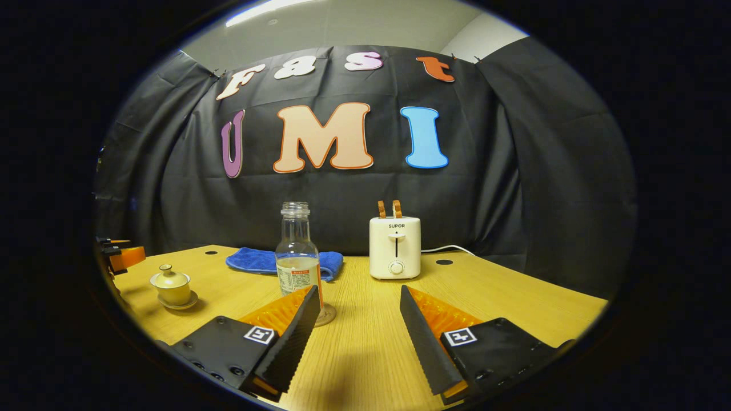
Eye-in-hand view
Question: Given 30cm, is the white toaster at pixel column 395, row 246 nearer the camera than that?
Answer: no

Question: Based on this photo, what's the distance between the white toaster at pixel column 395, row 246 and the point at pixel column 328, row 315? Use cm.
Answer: ~22.1cm

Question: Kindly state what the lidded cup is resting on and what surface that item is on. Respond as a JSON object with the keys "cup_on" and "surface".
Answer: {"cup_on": "saucer", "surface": "wooden table"}

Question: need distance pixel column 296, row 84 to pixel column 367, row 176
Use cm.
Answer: ~64.5cm

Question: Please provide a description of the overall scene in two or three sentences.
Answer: A wooden table stands before a black cloth backdrop decorated with large colorful letters. On the table are a small lidded cup, a clear bottle, a blue cloth and a white toaster. The two jaws of a gripper, orange and black and bearing square markers, extend into the view from the bottom.

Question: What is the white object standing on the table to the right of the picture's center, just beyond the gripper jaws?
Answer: It is a white toaster.

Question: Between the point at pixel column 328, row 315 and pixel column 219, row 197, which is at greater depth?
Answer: pixel column 219, row 197

